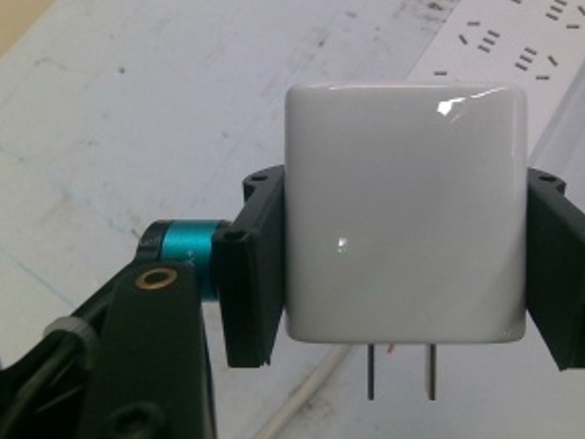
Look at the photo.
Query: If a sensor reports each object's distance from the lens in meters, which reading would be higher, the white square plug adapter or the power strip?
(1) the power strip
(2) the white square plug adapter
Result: (1)
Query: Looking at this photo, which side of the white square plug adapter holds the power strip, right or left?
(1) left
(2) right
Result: (2)
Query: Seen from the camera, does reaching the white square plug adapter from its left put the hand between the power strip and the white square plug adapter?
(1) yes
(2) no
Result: (2)
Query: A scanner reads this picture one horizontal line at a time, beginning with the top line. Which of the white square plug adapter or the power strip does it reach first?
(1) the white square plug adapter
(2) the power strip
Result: (2)
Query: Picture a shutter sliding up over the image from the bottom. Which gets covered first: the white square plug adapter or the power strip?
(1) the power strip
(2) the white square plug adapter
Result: (2)
